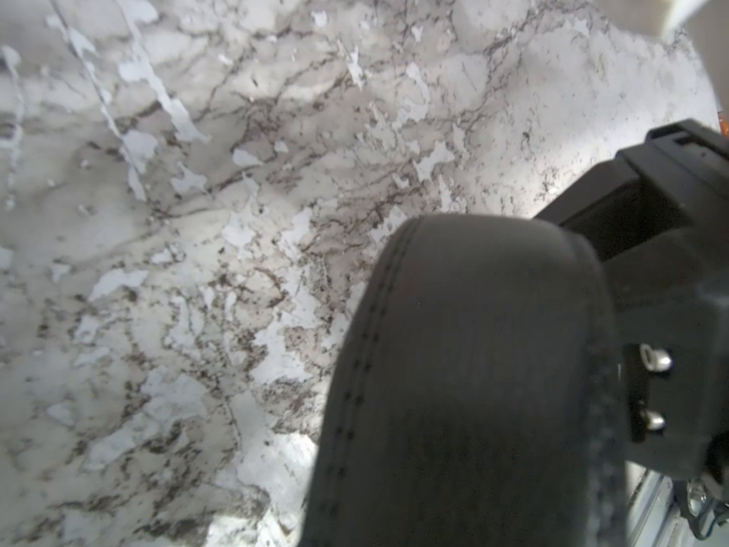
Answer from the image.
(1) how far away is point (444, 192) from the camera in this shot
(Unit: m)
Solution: I'd say 0.18 meters.
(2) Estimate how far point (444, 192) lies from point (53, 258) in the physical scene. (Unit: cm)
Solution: Around 14 centimeters.
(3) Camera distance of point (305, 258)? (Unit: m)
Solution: Around 0.14 meters.
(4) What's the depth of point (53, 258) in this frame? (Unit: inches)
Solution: Looks like 4 inches.
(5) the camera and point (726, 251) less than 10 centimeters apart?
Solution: yes
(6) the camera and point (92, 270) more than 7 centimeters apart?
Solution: yes
